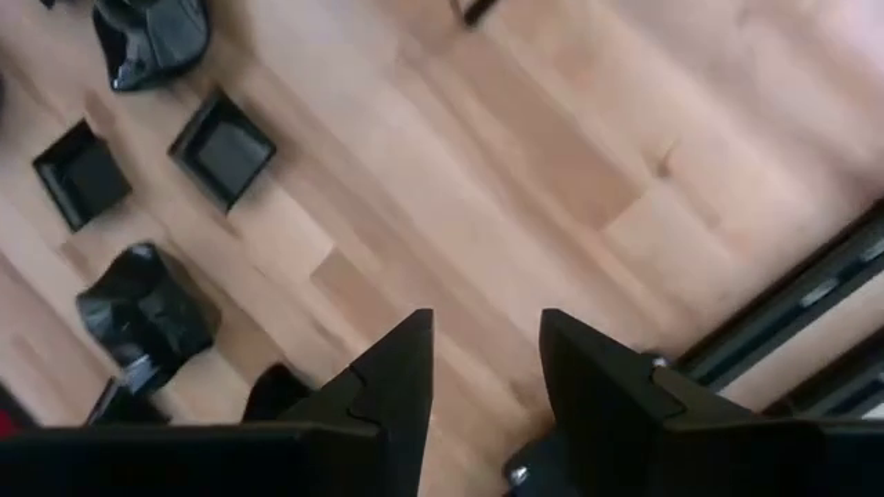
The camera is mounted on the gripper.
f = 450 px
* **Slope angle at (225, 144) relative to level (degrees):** 6°
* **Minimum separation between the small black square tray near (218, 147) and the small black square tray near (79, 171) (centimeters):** 5.3 cm
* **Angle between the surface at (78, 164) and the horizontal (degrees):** 4°
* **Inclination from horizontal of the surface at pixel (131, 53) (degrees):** 2°
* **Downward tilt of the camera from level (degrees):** 76°
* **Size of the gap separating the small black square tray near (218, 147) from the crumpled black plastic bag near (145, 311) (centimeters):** 5.3 cm
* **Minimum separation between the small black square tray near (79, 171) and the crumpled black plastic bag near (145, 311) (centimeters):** 4.3 cm
